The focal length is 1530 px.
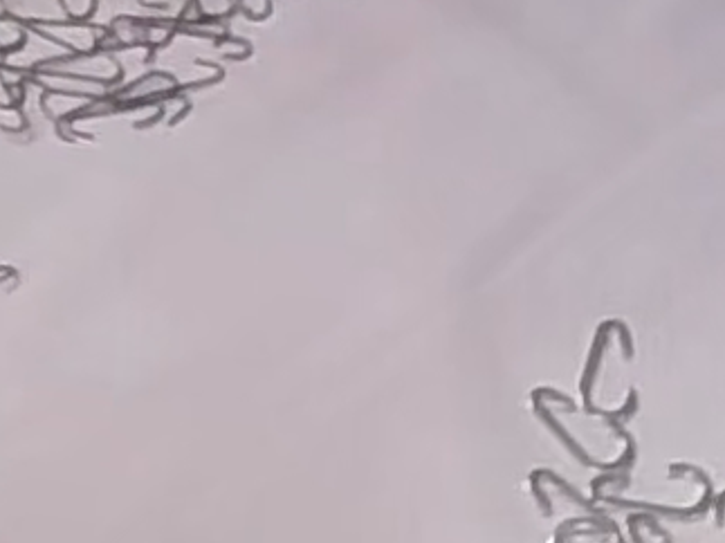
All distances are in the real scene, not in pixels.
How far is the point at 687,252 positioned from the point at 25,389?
0.215 meters

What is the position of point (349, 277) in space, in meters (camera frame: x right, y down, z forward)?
(-0.004, 0.002, 0.481)

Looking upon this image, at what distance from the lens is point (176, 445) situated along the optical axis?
1.478 ft

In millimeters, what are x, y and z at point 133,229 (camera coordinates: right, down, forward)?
(-72, -13, 495)

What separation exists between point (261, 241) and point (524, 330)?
0.291 feet

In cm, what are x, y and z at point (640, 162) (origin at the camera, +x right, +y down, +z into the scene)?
(9.5, -3.7, 52.1)

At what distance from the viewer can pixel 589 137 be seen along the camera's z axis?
0.522 meters

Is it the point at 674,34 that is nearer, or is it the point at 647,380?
the point at 647,380

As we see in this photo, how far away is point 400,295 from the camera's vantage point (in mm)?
480

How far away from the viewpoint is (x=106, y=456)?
0.449 meters

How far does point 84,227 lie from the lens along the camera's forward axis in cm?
49.4

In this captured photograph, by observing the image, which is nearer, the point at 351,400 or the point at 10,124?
the point at 351,400

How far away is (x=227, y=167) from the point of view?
0.513 metres

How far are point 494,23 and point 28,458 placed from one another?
0.743 ft

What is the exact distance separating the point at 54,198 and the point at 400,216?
0.364 feet

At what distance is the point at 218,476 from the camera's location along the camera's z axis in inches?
17.50

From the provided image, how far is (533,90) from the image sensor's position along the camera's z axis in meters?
0.533

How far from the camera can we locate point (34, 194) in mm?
504

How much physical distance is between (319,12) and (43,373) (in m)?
0.170

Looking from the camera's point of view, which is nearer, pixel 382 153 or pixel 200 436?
pixel 200 436

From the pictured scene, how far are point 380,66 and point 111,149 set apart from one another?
0.096 metres
